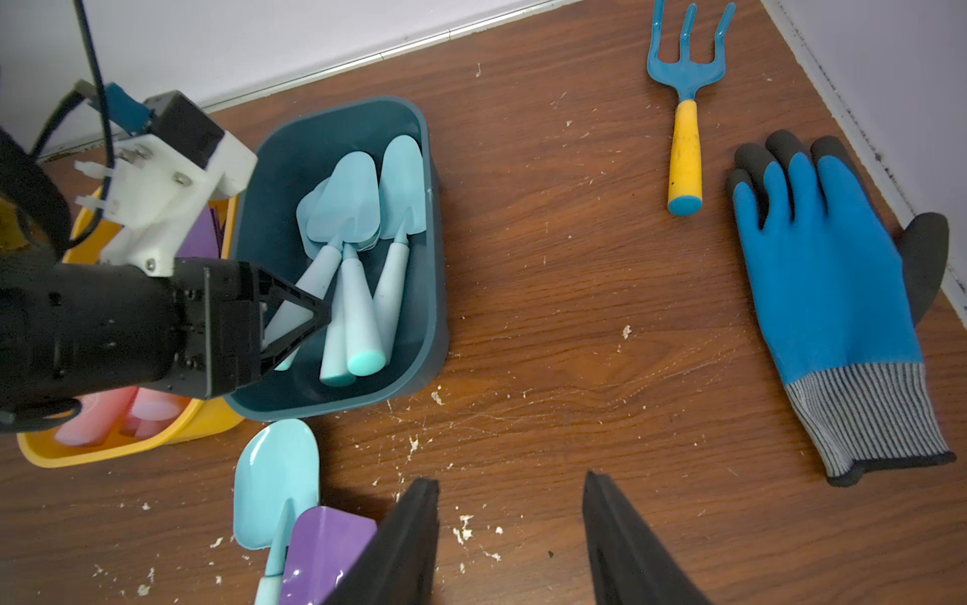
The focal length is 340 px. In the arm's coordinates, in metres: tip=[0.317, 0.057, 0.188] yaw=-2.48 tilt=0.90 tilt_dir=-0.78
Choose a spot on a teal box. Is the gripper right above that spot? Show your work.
Teal box: at (437, 293)
Going straight down, the gripper lands at: (540, 481)
Offset right in the image ≈ -0.063 m
Offset up in the image ≈ 0.111 m
Image right, in the arm's axes = (cos(yaw), sin(yaw)) = (cos(-2.48), sin(-2.48)) = (-0.789, -0.614)
Image up, in the arm's axes = (-sin(yaw), cos(yaw)) = (0.614, -0.789)
Move = offset right × image right + offset up × image up = -0.063 × (-0.789, -0.614) + 0.111 × (0.614, -0.789) = (0.118, -0.049) m
New position = tip + move = (0.317, 0.057) + (0.118, -0.049) = (0.435, 0.008) m
Length of the move = √(0.118² + (-0.049)²) = 0.128 m
Lined up (within 0.02 m)? 0.128 ≥ 0.02, so no
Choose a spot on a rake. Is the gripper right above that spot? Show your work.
Rake: at (683, 105)
Going straight down, the gripper lands at: (540, 481)
Offset right in the image ≈ 0.146 m
Offset up in the image ≈ 0.297 m
Image right, in the arm's axes = (cos(yaw), sin(yaw)) = (cos(-2.48), sin(-2.48)) = (-0.789, -0.614)
Image up, in the arm's axes = (-sin(yaw), cos(yaw)) = (0.614, -0.789)
Move = offset right × image right + offset up × image up = 0.146 × (-0.789, -0.614) + 0.297 × (0.614, -0.789) = (0.067, -0.324) m
New position = tip + move = (0.317, 0.057) + (0.067, -0.324) = (0.384, -0.267) m
Length of the move = √(0.067² + (-0.324)²) = 0.331 m
Lined up (within 0.02 m)? 0.331 ≥ 0.02, so no
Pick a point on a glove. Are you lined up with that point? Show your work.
Glove: at (826, 293)
Going straight down, the gripper lands at: (540, 481)
Offset right in the image ≈ 0.213 m
Offset up in the image ≈ 0.118 m
Image right, in the arm's axes = (cos(yaw), sin(yaw)) = (cos(-2.48), sin(-2.48)) = (-0.789, -0.614)
Image up, in the arm's axes = (-sin(yaw), cos(yaw)) = (0.614, -0.789)
Move = offset right × image right + offset up × image up = 0.213 × (-0.789, -0.614) + 0.118 × (0.614, -0.789) = (-0.096, -0.224) m
New position = tip + move = (0.317, 0.057) + (-0.096, -0.224) = (0.221, -0.167) m
Length of the move = √((-0.096)² + (-0.224)²) = 0.244 m
Lined up (within 0.02 m)? 0.244 ≥ 0.02, so no
